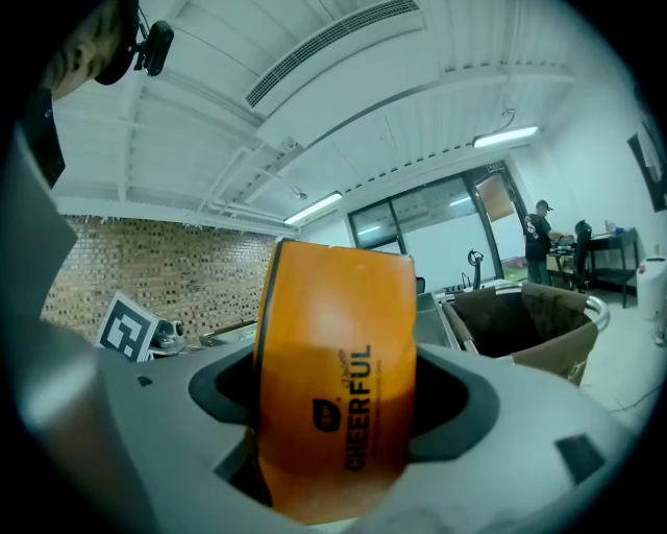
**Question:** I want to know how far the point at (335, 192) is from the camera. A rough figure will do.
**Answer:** 2.12 meters.

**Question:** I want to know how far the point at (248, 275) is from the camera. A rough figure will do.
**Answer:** 2.39 meters.

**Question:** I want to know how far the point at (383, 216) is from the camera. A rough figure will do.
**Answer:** 2.89 meters.

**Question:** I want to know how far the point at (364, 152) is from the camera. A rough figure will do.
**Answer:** 1.88 meters.

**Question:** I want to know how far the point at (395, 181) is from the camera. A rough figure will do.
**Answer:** 2.39 meters.

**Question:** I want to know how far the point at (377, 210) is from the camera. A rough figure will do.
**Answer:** 2.95 meters.

